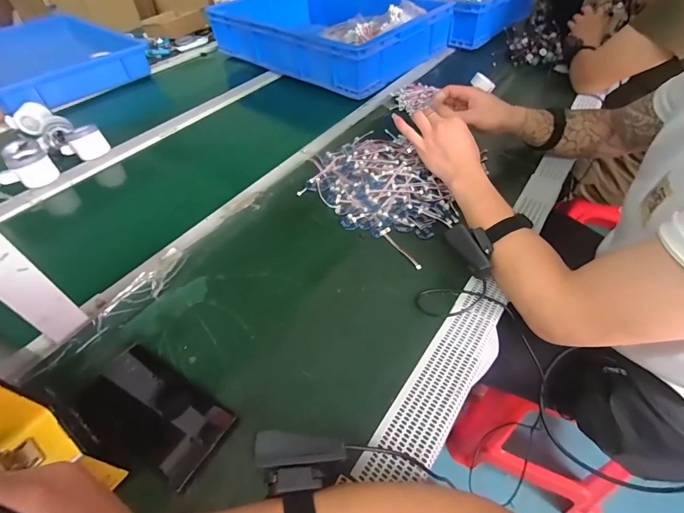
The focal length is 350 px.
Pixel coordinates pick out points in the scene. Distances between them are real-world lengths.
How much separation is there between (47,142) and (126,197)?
0.185 m

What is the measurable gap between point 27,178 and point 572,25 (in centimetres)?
134.2

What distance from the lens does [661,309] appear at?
0.299m

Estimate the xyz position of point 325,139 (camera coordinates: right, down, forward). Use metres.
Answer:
(-0.032, -0.232, 0.688)

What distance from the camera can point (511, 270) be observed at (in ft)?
1.349

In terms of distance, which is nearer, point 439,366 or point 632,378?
point 439,366

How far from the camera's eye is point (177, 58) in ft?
3.467

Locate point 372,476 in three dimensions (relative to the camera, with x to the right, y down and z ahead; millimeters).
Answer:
(28, 199, 324)

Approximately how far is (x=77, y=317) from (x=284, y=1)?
3.897 feet

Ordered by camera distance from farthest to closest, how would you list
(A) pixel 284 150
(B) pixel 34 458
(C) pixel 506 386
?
(A) pixel 284 150 > (C) pixel 506 386 > (B) pixel 34 458

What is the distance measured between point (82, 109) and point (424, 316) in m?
1.011

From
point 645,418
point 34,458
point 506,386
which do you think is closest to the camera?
point 34,458

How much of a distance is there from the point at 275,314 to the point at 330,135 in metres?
0.407

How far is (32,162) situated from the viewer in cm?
64.8

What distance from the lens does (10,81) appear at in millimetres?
837

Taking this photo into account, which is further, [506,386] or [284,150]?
[284,150]

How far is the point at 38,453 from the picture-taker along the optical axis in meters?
0.286

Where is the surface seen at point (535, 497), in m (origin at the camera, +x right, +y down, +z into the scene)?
(0.502, 0.622, 0.909)

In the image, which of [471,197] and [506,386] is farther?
[506,386]

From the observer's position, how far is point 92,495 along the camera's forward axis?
0.230 meters

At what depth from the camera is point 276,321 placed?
17.24 inches

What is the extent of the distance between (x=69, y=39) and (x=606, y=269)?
1.433 meters

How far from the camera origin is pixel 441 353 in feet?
1.305
